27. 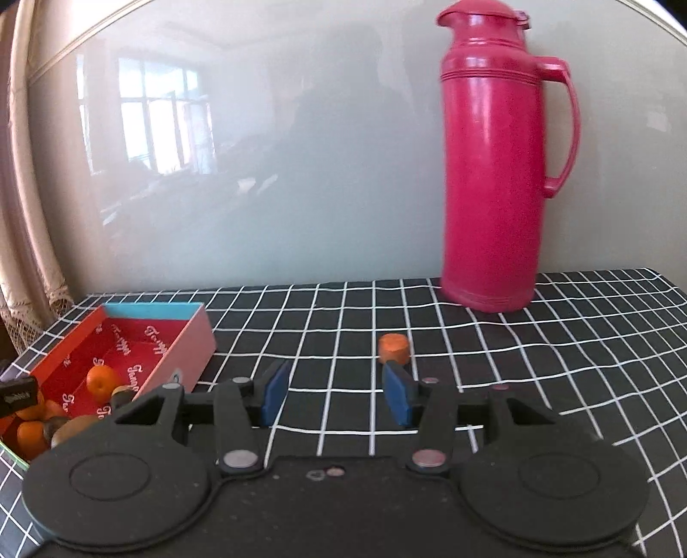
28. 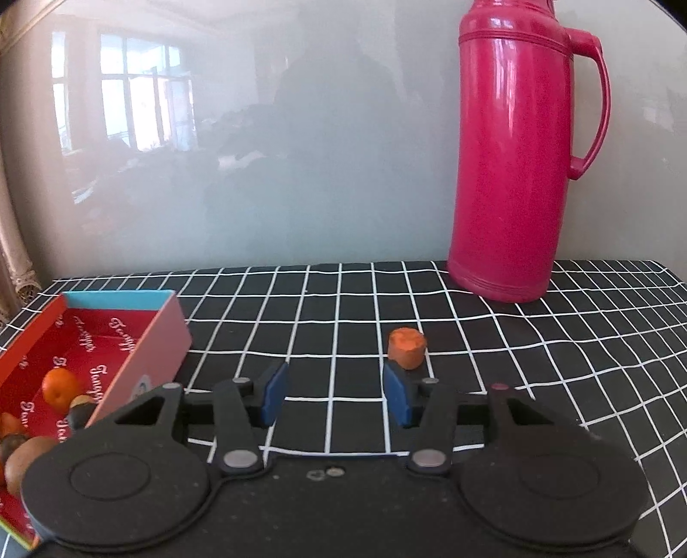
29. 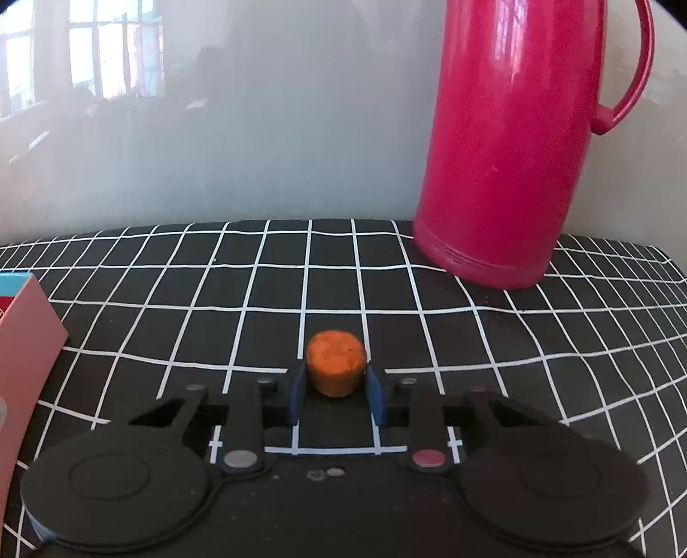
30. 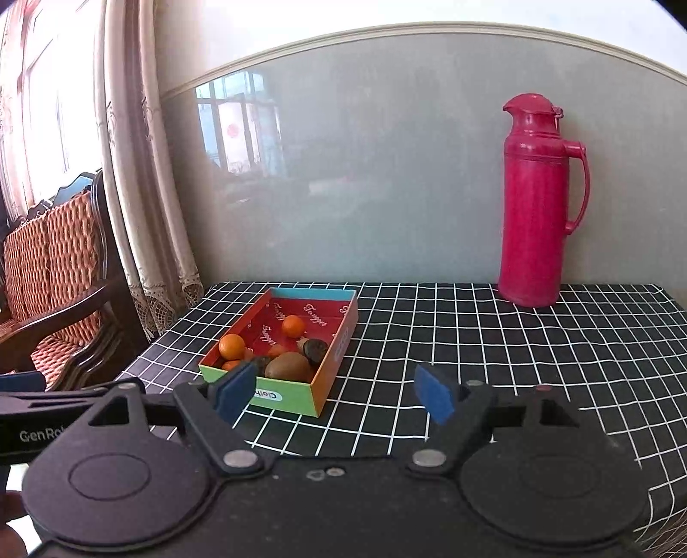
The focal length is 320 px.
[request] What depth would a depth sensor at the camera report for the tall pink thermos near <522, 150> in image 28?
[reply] 241 mm
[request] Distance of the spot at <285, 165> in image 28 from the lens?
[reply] 365 mm
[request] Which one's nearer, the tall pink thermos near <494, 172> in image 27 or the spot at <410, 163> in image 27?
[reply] the tall pink thermos near <494, 172> in image 27
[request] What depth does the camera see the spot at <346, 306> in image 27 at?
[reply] 399 mm
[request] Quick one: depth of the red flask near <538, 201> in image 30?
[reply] 447 mm
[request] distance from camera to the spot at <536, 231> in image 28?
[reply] 275 mm
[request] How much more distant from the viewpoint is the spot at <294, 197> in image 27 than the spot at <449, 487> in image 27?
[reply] 388 mm
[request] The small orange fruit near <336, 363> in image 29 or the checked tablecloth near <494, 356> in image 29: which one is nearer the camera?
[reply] the small orange fruit
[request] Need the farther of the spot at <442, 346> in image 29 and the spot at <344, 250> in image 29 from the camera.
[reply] the spot at <344, 250> in image 29
